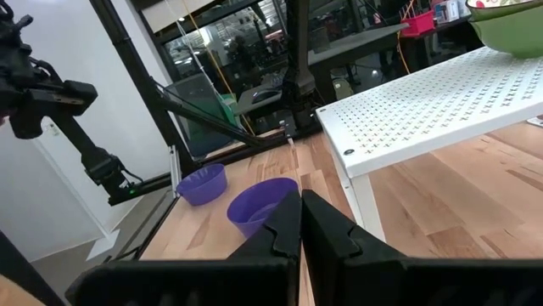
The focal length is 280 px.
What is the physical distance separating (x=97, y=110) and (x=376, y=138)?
3.25m

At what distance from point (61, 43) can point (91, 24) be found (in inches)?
15.47

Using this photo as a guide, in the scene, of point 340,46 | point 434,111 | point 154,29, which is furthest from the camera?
point 154,29

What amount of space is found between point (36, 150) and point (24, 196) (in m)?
0.53

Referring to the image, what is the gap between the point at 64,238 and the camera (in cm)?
284.8

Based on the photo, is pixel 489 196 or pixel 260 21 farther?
pixel 260 21

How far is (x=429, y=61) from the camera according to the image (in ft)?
8.06

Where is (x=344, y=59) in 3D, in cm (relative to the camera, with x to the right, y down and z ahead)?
(29.6, -39.7, 117.0)

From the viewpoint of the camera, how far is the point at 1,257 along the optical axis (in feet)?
6.05

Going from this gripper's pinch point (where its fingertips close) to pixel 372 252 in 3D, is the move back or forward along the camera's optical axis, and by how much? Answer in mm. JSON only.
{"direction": "back", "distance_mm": 49}

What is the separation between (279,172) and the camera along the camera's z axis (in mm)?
615

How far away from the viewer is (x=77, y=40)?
2.75 meters

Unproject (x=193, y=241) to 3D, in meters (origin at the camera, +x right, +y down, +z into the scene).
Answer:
(-0.142, 0.155, 0.487)

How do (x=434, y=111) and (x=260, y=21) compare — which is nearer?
(x=434, y=111)

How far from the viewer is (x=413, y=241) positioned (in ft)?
1.01

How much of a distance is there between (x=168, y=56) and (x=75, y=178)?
1.78m

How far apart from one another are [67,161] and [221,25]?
219.8 cm

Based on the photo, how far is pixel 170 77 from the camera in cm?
359.1

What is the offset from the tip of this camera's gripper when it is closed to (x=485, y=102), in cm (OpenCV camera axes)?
(17.6, -6.4, 13.2)

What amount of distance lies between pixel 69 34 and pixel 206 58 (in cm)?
138.7

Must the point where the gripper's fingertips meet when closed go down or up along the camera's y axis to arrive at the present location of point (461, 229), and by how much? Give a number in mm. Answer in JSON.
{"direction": "down", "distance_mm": 63}

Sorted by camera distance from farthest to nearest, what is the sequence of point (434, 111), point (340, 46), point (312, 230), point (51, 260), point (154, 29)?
point (154, 29)
point (51, 260)
point (340, 46)
point (434, 111)
point (312, 230)

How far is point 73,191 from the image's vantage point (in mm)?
2662

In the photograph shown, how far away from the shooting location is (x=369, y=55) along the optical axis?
4.291ft

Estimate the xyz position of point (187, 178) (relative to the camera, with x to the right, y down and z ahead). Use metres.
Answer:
(-0.215, 0.060, 0.687)

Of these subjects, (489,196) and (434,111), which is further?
(489,196)

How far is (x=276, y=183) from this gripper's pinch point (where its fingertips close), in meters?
0.37
